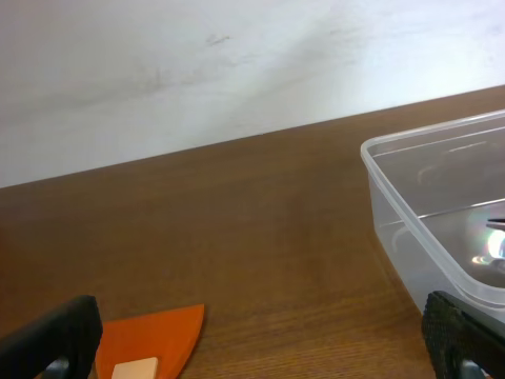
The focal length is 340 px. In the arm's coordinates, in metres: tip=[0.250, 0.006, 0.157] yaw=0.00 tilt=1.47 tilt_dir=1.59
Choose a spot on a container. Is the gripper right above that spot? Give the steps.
Container: pixel (475, 168)
Where the gripper would land: below the image
Error right in the image ≈ 0.186 m
Error up in the image ≈ 0.228 m
Image right, in the arm's axes = (cos(yaw), sin(yaw)) = (cos(0.00), sin(0.00)) = (1.000, 0.000)
Image up, in the arm's axes = (-sin(yaw), cos(yaw)) = (0.000, 1.000)
Move = error right × image right + error up × image up = 0.186 × (1.000, 0.000) + 0.228 × (0.000, 1.000) = (0.186, 0.228) m
New position = tip + move = (0.250, 0.006) + (0.186, 0.228) = (0.436, 0.234) m
Distance to move = √(0.186² + 0.228²) = 0.294 m
Lined up (within 0.02 m)? 0.294 ≥ 0.02, so no
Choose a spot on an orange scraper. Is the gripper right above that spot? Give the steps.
Orange scraper: pixel (152, 336)
Where the gripper would land: below the image
Error right in the image ≈ -0.125 m
Error up in the image ≈ 0.114 m
Image right, in the arm's axes = (cos(yaw), sin(yaw)) = (cos(0.00), sin(0.00)) = (1.000, 0.000)
Image up, in the arm's axes = (-sin(yaw), cos(yaw)) = (0.000, 1.000)
Move = error right × image right + error up × image up = -0.125 × (1.000, 0.000) + 0.114 × (0.000, 1.000) = (-0.125, 0.114) m
New position = tip + move = (0.250, 0.006) + (-0.125, 0.114) = (0.125, 0.120) m
Distance to move = √((-0.125)² + 0.114²) = 0.169 m
Lined up (within 0.02 m)? 0.169 ≥ 0.02, so no
